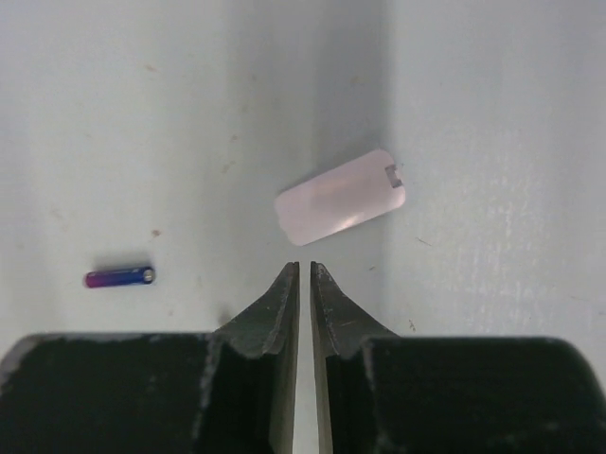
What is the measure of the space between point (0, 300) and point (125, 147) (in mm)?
151

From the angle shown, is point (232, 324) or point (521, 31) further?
point (521, 31)

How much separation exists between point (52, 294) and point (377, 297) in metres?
0.207

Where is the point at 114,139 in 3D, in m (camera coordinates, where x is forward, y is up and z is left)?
(0.205, 0.050, 0.108)

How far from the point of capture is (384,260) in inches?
6.93

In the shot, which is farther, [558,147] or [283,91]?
[283,91]

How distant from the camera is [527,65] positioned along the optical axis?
147 mm

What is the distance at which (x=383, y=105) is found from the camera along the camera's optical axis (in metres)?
0.164

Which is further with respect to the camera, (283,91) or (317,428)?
(317,428)

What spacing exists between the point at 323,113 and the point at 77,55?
5.67 inches

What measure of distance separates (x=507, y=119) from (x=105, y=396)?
0.168m

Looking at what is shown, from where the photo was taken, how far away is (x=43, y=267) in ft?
0.770

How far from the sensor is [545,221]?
0.155 metres

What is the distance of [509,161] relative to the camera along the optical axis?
0.155m

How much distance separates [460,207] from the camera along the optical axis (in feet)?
0.535

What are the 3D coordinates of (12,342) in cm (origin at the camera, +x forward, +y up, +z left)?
(25.5, -7.9, 20.5)

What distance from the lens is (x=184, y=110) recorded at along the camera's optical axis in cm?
19.0

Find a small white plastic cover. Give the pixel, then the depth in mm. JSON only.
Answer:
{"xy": [341, 198], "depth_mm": 176}
